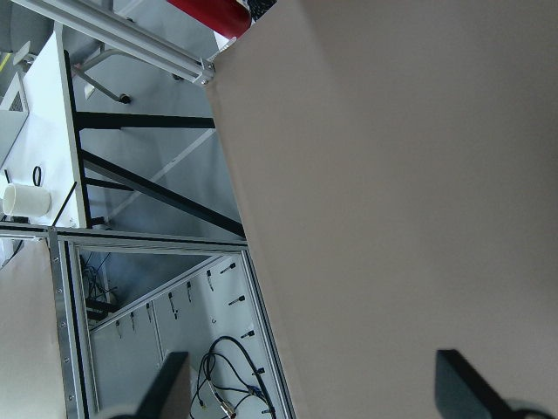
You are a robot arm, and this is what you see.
[request] Tell which is farther away: point (422,188) or point (65,394). Reply in plain English.
[reply] Point (65,394), it's more distant.
[request] farther from camera: point (493,85) or point (234,30)? Reply in plain English.
[reply] I'd go with point (234,30).
[request] Estimate the distance that separates point (408,168) and point (493,85). Roughly is fine. Reply in plain English.
[reply] Close to 12 centimetres.
[request] Who's closer to the camera, point (55,402) or point (326,108)? Reply in plain English.
[reply] Point (326,108) is closest.
[request] How far does point (422,188) sit from point (326,108)? Roughly is fine. Reply in plain English.
[reply] approx 18 centimetres
[request] What's the z-distance of point (408,168) from the camera? Roughly is fine. Reply in plain English.
[reply] Looks like 47 centimetres.
